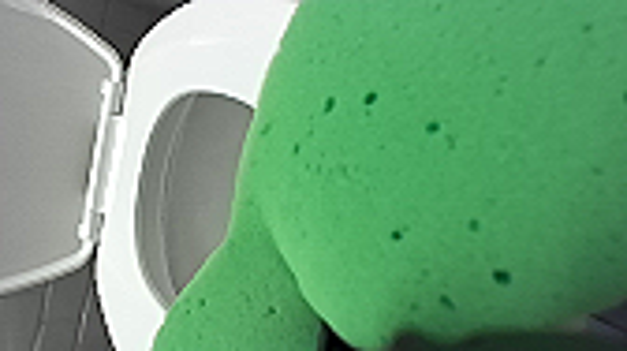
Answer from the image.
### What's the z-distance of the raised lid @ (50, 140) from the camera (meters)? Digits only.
0.400

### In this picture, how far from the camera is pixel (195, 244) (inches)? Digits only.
18.1

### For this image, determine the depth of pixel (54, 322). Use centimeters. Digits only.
72.1

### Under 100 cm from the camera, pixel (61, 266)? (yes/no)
yes

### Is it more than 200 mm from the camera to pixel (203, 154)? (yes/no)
yes

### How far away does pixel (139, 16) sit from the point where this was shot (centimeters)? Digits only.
63.9

